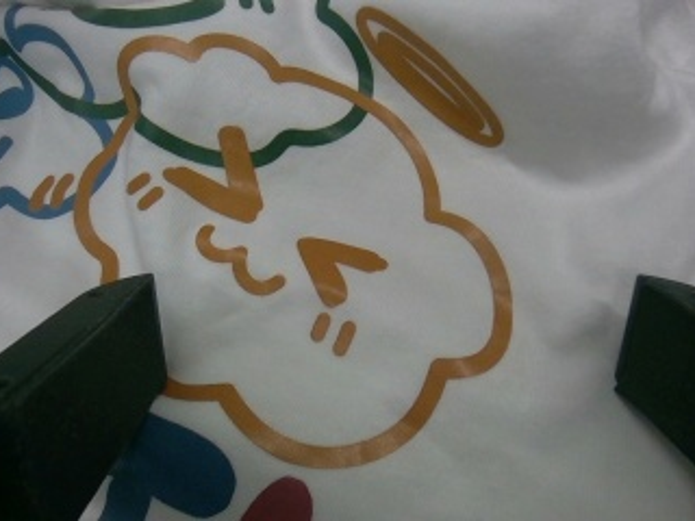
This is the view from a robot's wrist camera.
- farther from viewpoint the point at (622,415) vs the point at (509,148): The point at (509,148).
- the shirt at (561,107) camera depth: 11 centimeters.
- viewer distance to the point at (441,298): 10 centimeters.
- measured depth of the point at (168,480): 8 centimeters.
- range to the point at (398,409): 9 centimeters.
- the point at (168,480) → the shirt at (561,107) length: 11 centimeters.
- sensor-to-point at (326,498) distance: 9 centimeters.
